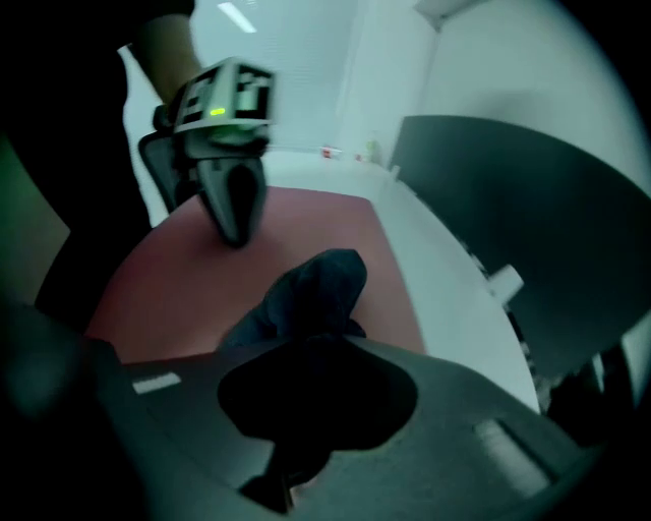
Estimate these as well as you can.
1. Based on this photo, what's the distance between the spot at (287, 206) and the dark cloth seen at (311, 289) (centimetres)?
I'd say 20.8 centimetres.
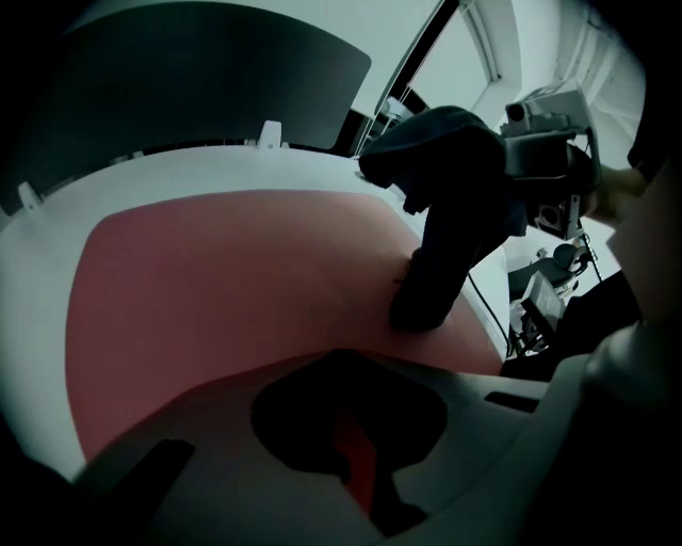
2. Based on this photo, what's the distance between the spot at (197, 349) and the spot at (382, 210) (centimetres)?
I'd say 30.2 centimetres.
